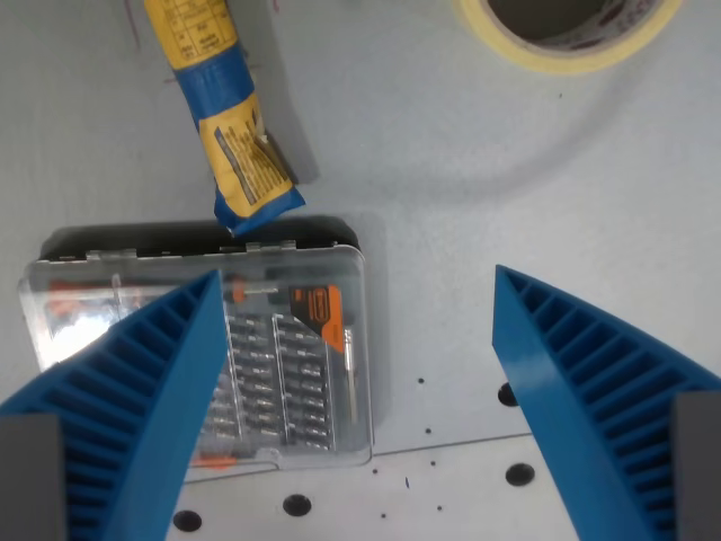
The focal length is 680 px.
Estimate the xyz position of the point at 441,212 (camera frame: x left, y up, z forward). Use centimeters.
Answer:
(-4.0, 3.4, 35.0)

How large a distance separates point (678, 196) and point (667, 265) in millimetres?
38

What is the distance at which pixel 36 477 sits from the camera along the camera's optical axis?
8.6 cm

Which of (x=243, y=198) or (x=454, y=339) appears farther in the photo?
(x=454, y=339)

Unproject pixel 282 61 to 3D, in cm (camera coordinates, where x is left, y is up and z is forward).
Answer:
(3.8, 10.1, 31.8)

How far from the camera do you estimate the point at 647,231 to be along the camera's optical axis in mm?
357

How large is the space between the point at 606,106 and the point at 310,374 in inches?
7.89

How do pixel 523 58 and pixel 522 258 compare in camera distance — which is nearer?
pixel 523 58

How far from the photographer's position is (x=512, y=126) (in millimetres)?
333

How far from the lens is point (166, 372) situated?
116 mm

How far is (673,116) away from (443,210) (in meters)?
0.118

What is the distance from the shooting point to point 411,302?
1.221 feet

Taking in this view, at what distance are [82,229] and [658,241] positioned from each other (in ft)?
0.978

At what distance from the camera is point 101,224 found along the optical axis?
35.0 cm

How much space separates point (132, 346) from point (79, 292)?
0.809 feet

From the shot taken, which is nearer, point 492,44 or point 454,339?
point 492,44

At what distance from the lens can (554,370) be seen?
0.117 metres

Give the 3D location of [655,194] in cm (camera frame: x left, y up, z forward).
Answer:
(-14.8, 4.2, 34.9)

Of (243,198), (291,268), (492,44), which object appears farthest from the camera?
(291,268)

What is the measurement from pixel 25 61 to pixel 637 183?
300 millimetres

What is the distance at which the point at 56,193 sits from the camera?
342mm

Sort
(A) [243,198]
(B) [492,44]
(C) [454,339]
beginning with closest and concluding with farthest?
(B) [492,44], (A) [243,198], (C) [454,339]

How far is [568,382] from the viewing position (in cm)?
11.3
